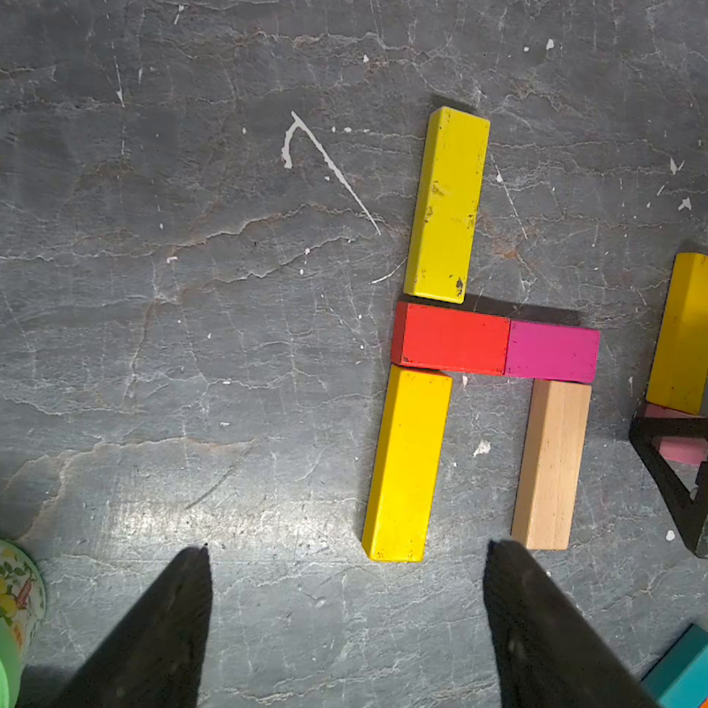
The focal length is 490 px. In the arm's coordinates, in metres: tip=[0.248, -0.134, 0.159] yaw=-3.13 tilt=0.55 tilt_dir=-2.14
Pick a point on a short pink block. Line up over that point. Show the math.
Short pink block: at (551, 350)
Where the gripper would land: (254, 414)
Gap right in the image ≈ 0.157 m
Gap up in the image ≈ 0.024 m
Image right, in the arm's axes = (cos(yaw), sin(yaw)) = (cos(-3.13), sin(-3.13)) = (-1.000, -0.012)
Image up, in the arm's axes = (-sin(yaw), cos(yaw)) = (0.012, -1.000)
Move = gap right * image right + gap up * image up = 0.157 * (-1.000, -0.012) + 0.024 * (0.012, -1.000) = (-0.157, -0.026) m
Target = tip + move = (0.248, -0.134) + (-0.157, -0.026) = (0.091, -0.160) m
Distance to move = sqrt((-0.157)^2 + (-0.026)^2) = 0.159 m
Lined up already (within 0.02 m)? 0.159 >= 0.02, so no
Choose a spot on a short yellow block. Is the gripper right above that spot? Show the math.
Short yellow block: at (701, 275)
Where the gripper would land: (254, 414)
Gap right in the image ≈ 0.267 m
Gap up in the image ≈ 0.063 m
Image right, in the arm's axes = (cos(yaw), sin(yaw)) = (cos(-3.13), sin(-3.13)) = (-1.000, -0.012)
Image up, in the arm's axes = (-sin(yaw), cos(yaw)) = (0.012, -1.000)
Move = gap right * image right + gap up * image up = 0.267 * (-1.000, -0.012) + 0.063 * (0.012, -1.000) = (-0.266, -0.066) m
Target = tip + move = (0.248, -0.134) + (-0.266, -0.066) = (-0.018, -0.200) m
Distance to move = sqrt((-0.266)^2 + (-0.066)^2) = 0.274 m
Lined up (within 0.02 m)? 0.274 >= 0.02, so no
